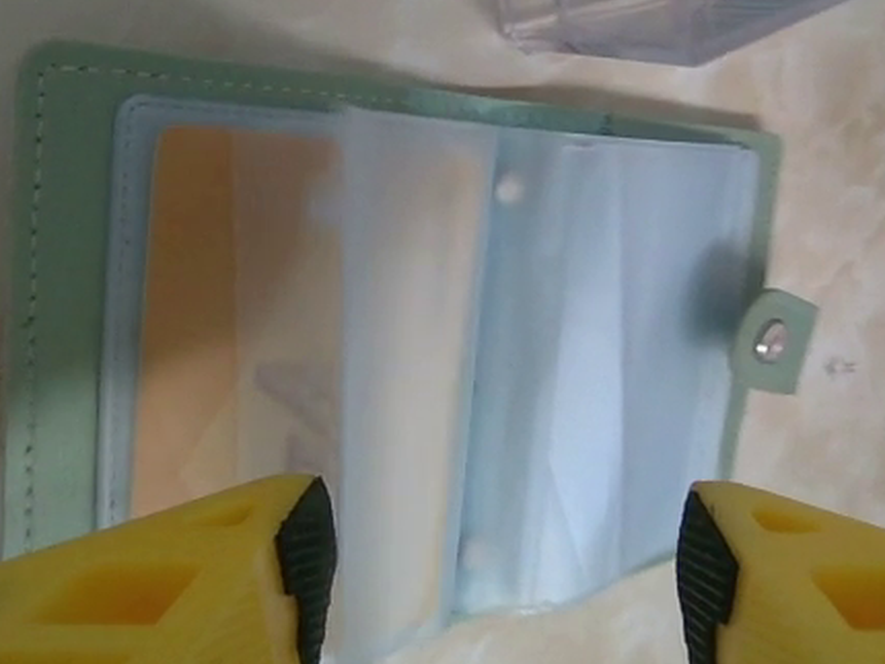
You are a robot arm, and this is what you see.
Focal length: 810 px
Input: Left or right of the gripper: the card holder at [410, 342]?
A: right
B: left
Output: B
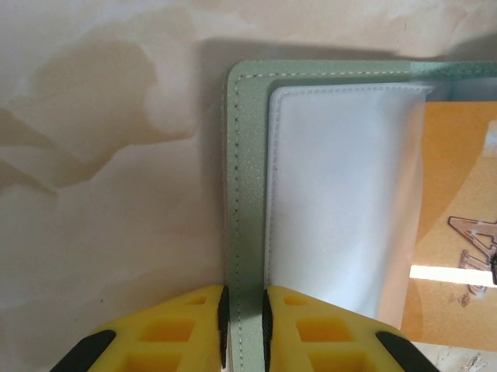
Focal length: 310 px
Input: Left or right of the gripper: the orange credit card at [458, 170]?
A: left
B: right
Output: B
